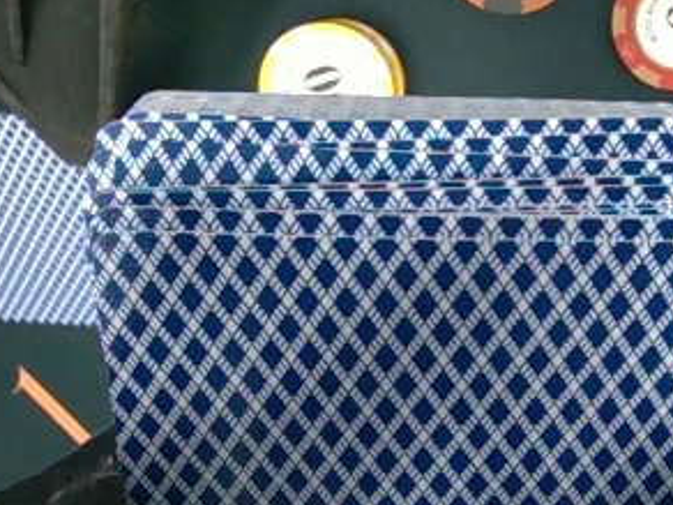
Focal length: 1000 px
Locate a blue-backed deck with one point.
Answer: [399, 386]
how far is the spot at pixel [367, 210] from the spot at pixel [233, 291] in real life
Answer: 1.6 centimetres
